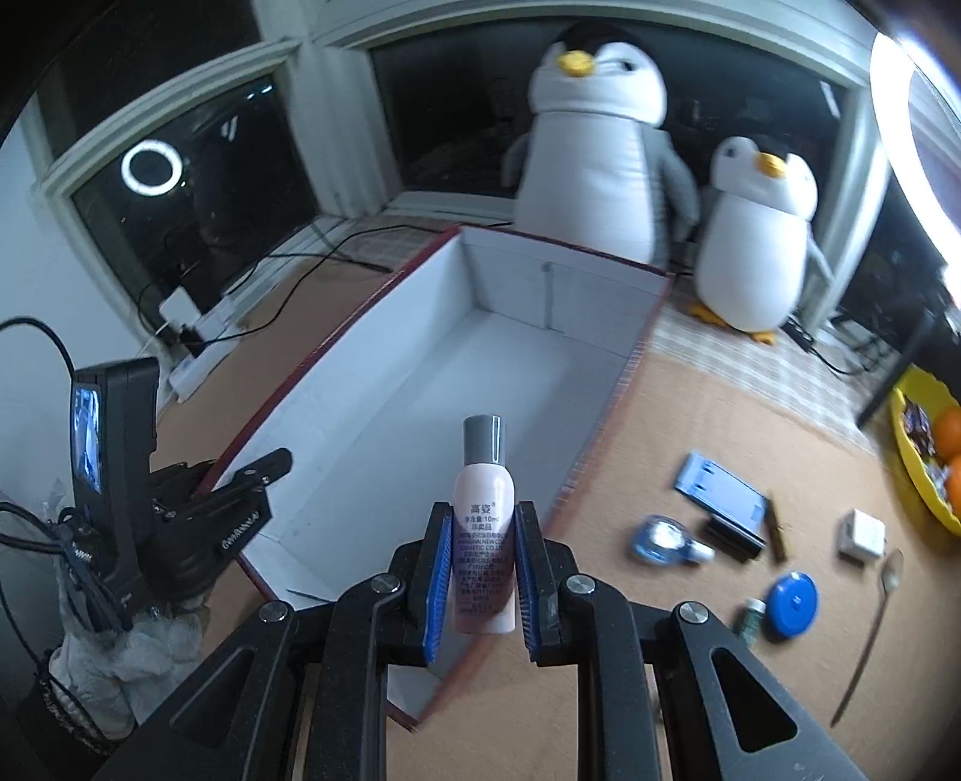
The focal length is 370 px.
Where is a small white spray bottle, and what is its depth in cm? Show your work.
Position in the image: (482, 486)
Endpoints: (454, 524), (511, 524)
Size in the image = 511 - 454 = 57 px
Actual size ≈ 1.7 cm
Distance = focal length · actual size / size in the image = 370 · 1.7 / 57 = 11.0 cm
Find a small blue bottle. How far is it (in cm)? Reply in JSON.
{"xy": [662, 540], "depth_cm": 21.3}
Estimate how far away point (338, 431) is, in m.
0.271
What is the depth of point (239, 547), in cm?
14.5
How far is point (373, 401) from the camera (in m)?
0.295
